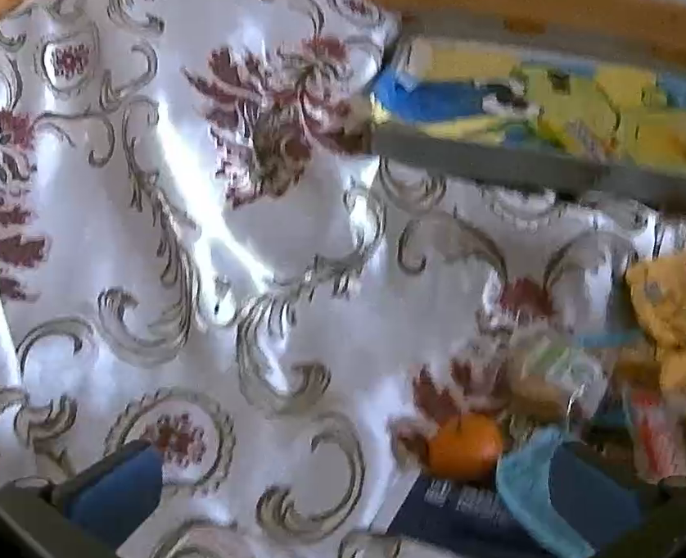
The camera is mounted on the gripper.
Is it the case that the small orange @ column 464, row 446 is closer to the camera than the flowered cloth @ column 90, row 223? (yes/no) Yes.
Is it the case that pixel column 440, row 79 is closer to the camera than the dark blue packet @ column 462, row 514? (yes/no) No.
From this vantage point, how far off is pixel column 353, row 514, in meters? 0.267
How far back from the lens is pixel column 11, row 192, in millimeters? 350
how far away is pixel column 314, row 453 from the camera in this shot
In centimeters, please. 29.4
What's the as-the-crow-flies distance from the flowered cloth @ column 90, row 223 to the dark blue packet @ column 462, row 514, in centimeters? 28.5
